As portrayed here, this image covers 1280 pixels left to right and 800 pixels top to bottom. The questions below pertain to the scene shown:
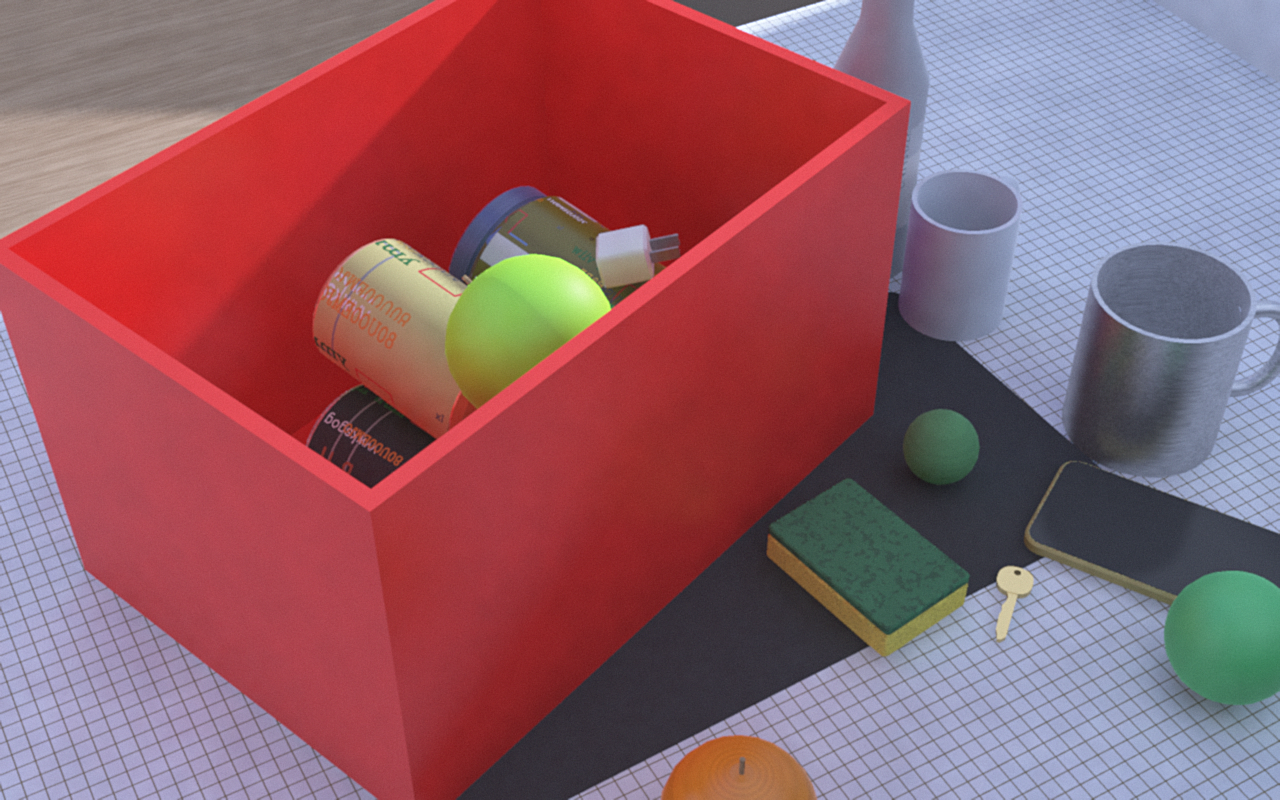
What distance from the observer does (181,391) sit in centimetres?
73.4

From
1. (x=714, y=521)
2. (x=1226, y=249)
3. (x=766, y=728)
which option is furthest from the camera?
(x=1226, y=249)

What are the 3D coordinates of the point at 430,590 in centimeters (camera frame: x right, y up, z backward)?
(-8.9, -8.1, -73.7)

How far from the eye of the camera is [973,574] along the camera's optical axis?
94.5 cm

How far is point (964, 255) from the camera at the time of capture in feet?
3.421

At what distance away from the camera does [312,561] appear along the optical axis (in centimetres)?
73.9

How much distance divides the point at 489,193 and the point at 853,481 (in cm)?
29.3

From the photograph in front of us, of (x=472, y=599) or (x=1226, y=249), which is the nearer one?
(x=472, y=599)

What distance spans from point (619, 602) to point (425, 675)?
5.78 inches

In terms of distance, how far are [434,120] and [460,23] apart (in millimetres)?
58

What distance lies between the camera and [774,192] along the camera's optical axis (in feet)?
2.728

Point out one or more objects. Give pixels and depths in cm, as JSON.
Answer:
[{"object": "charger", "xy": [632, 255], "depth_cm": 89.6}, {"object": "mug", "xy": [1156, 379], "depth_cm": 95.1}]

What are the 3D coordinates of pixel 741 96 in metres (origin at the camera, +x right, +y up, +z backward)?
(0.056, 0.168, -0.957)

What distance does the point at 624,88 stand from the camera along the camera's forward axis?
1017mm

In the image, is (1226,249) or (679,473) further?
(1226,249)

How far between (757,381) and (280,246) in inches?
10.67

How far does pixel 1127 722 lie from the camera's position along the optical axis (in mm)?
872

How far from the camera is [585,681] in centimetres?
89.1
